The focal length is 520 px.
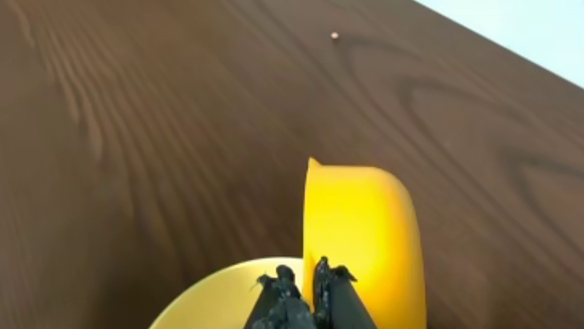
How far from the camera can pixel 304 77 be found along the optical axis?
46.7cm

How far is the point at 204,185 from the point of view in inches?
15.46

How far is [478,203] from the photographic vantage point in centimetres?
35.5

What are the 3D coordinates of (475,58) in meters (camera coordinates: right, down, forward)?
(0.165, -0.095, 0.460)

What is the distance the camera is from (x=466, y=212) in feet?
1.153

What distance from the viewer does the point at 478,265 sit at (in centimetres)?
32.4

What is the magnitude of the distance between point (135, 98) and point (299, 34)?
6.75 inches

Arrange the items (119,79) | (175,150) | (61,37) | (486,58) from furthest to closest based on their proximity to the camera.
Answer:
1. (61,37)
2. (119,79)
3. (486,58)
4. (175,150)

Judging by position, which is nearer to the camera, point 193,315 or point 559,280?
point 193,315

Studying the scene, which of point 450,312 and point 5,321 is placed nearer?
point 450,312

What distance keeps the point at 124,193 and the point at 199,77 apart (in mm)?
142

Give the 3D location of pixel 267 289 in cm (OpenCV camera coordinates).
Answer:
(-0.4, 2.2, 9.5)

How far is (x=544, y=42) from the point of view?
42.8 centimetres

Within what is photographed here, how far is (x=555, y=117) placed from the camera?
1.315 feet

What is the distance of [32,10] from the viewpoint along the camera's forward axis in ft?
2.002

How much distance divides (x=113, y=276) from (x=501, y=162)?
281 millimetres

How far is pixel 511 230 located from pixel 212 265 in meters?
0.195
